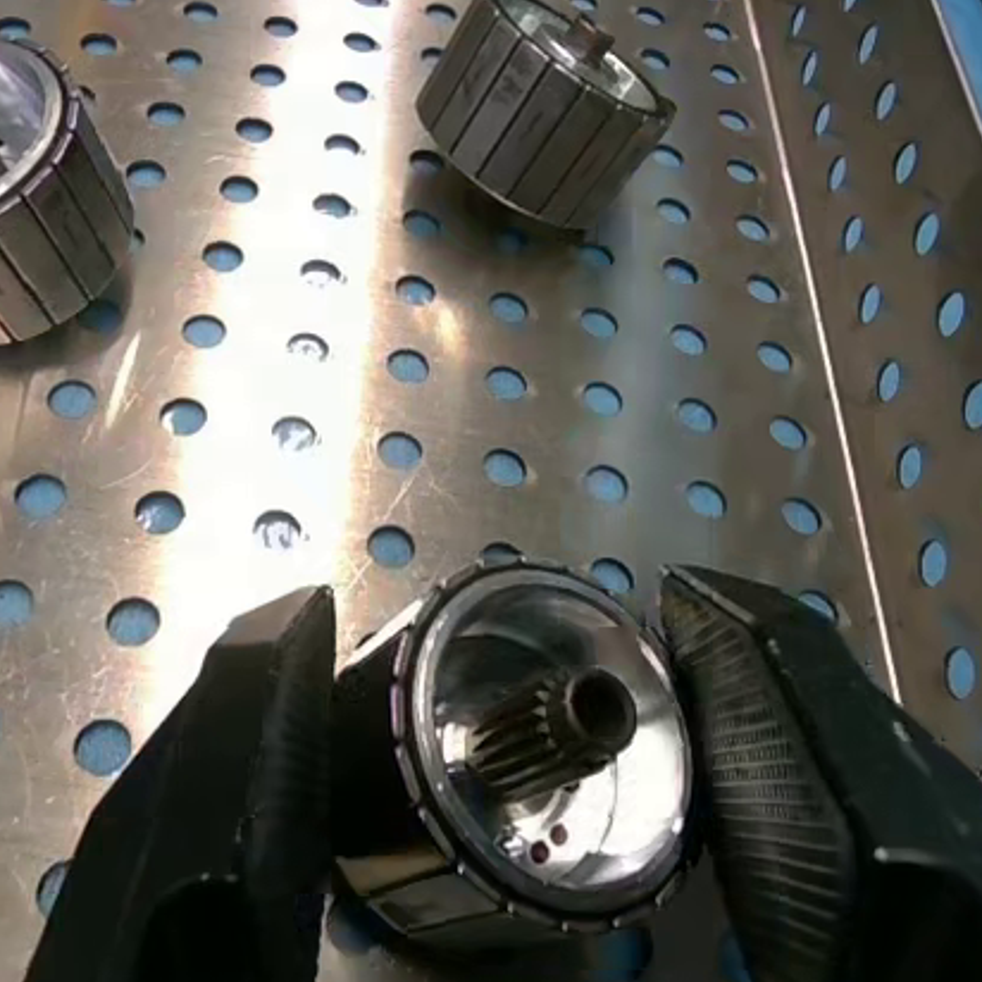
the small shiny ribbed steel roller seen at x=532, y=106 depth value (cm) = 14.4
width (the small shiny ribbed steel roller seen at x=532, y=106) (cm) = 3.6
